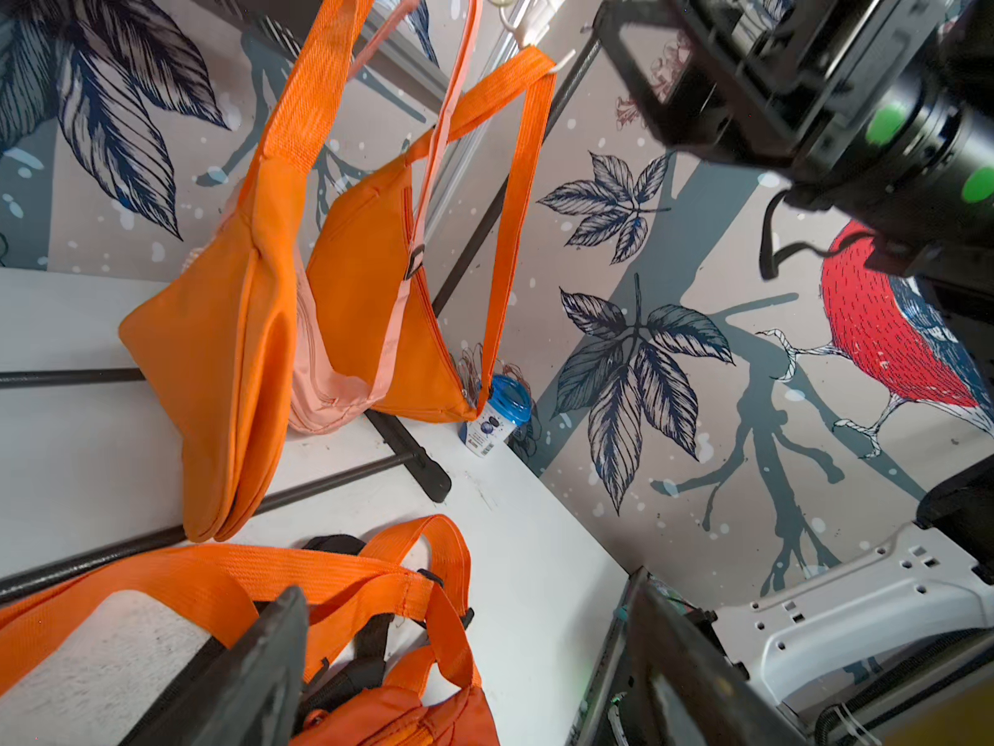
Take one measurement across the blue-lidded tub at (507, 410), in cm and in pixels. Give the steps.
True size ≈ 12.9 cm
Edges: (475, 452), (520, 384)
Size in pixels = sqrt((520 - 475)^2 + (452 - 384)^2) = 82 px
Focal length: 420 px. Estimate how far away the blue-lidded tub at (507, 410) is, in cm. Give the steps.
Distance from the camera = focal length * true size / size in pixels = 420 * 12.9 / 82 = 66.1 cm
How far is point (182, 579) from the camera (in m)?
0.298
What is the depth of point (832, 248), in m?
0.537
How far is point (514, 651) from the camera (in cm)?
44.4
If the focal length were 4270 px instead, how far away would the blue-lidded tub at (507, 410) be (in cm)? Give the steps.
Distance from the camera = focal length * true size / size in pixels = 4270 * 12.9 / 82 = 671.7 cm
